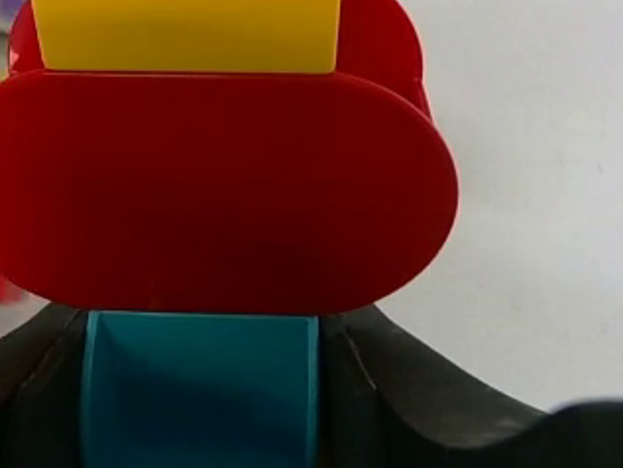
**Hey, which is nearer the camera, pixel (429, 42) or pixel (327, 465)?**
Pixel (327, 465) is in front.

**What distance is pixel (240, 301) from the camera at, in cm?**
Close to 9.5 cm.

**Need the closer of pixel (168, 203) and pixel (458, 290) to the camera.**
pixel (168, 203)

**Q: distance between pixel (509, 319) and pixel (327, 465), in cm?**
Roughly 24.1 cm.

**Depth to pixel (559, 370), please. [cm]**
Approximately 32.8 cm.

**How much distance separates the camera from pixel (509, 319), in cm?**
Roughly 33.6 cm.

**need distance pixel (168, 203) to pixel (458, 290)
[cm]**
Around 27.1 cm, point to point.

